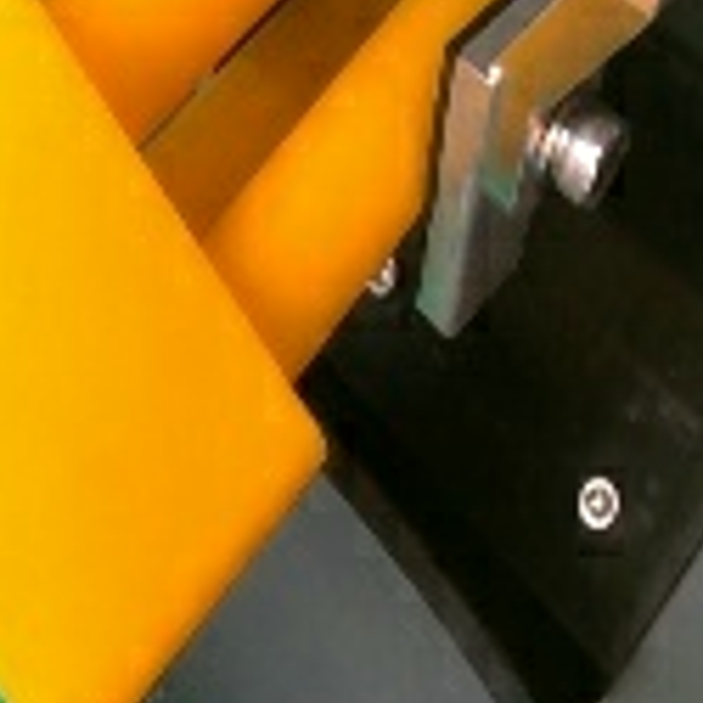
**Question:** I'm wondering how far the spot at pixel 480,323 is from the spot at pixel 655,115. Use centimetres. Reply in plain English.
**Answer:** Measured point to point, the spot at pixel 655,115 and the spot at pixel 480,323 are 6.1 cm apart.

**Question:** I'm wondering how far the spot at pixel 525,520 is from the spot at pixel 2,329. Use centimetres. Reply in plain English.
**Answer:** Measured point to point, the spot at pixel 2,329 and the spot at pixel 525,520 are 16.8 cm apart.

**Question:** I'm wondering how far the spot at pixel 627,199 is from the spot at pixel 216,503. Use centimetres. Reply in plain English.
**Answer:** Measured point to point, the spot at pixel 216,503 and the spot at pixel 627,199 are 15.8 cm apart.

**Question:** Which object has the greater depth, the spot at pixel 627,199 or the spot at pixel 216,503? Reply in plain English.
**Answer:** When the spot at pixel 627,199 and the spot at pixel 216,503 are compared by camera distance, the farther is the spot at pixel 627,199.

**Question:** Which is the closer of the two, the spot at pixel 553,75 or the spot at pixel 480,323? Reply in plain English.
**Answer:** Looking at the spot at pixel 553,75 and the spot at pixel 480,323, what sits nearer the lens is the spot at pixel 553,75.

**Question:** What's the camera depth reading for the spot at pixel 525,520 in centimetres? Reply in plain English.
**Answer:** The picture puts the spot at pixel 525,520 at a depth of 23.5 cm.

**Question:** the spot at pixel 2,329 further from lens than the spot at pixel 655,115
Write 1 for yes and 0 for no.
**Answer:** 0

